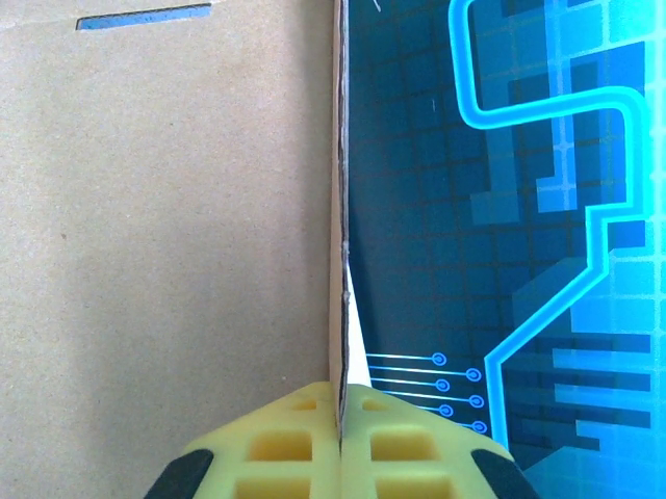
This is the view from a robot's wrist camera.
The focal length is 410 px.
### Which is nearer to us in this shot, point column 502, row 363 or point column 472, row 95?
Point column 472, row 95.

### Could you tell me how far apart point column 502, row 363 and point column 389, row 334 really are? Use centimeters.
13.5 cm.

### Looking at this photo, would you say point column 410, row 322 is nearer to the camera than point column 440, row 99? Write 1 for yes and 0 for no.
0

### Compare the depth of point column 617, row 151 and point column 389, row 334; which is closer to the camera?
Point column 617, row 151.

